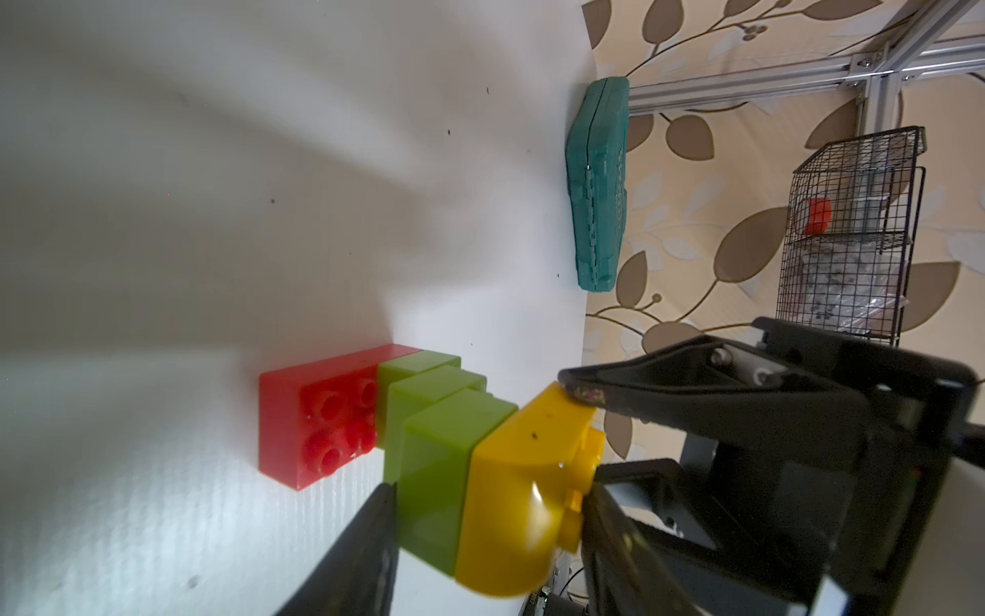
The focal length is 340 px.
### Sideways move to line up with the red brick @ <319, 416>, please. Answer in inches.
2.1 left

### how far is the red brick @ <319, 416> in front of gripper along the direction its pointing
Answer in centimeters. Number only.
1.8

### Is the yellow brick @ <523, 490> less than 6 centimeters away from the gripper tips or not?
Yep.

